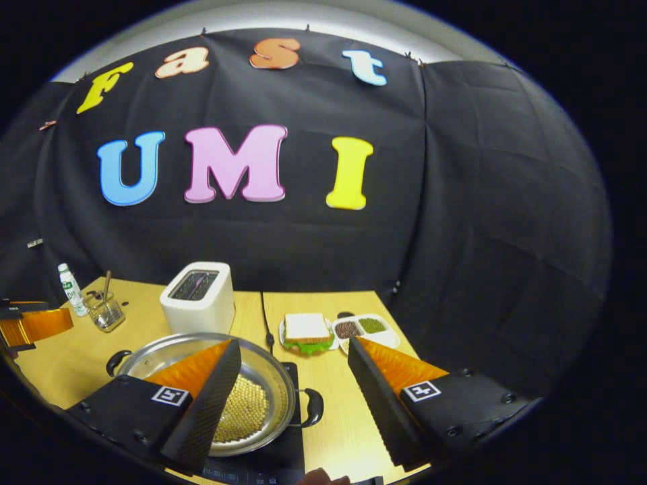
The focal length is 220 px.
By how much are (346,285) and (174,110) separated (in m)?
1.096

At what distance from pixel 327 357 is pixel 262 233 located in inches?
20.95

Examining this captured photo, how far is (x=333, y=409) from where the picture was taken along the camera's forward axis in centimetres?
28.5

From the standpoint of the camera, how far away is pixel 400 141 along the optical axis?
80.7 centimetres

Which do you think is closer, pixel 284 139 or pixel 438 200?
pixel 284 139

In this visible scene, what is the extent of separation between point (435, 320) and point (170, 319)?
982 mm

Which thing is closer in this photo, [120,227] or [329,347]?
[329,347]

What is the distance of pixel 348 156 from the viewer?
2.534 feet

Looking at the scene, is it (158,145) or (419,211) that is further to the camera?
(419,211)

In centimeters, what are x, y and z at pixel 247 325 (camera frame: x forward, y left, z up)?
(53.2, 20.1, -25.8)

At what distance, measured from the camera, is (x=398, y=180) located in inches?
33.64

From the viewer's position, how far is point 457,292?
76.4 cm

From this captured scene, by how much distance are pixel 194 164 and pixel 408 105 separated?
972mm

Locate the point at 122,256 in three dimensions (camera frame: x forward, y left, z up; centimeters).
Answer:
(62.2, 83.3, -6.0)

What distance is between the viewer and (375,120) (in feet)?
2.479

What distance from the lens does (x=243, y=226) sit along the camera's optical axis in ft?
2.460

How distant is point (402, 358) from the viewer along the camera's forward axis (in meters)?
0.105

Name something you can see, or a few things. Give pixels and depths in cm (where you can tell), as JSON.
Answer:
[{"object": "sandwich", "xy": [307, 333], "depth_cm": 45.6}, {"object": "wooden tabletop", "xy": [331, 424]}, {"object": "white toaster", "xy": [198, 296], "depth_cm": 38.9}, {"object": "divided dish", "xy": [361, 328], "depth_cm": 51.9}]
